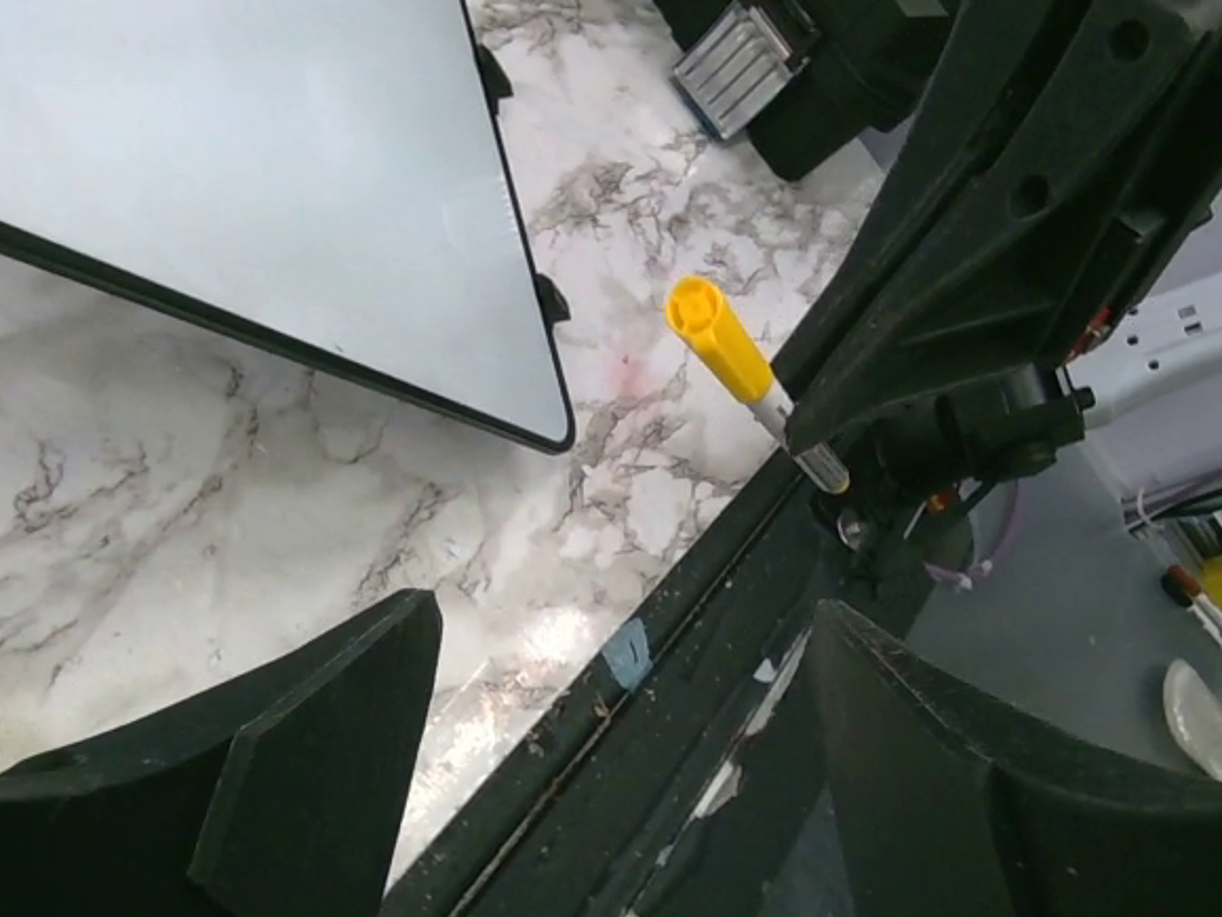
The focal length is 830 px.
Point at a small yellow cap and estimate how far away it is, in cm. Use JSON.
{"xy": [698, 310], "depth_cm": 16.6}
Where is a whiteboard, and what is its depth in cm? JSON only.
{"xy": [287, 163], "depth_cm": 27.5}
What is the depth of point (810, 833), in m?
0.458
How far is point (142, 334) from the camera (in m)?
0.341
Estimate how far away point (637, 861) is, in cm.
39.3
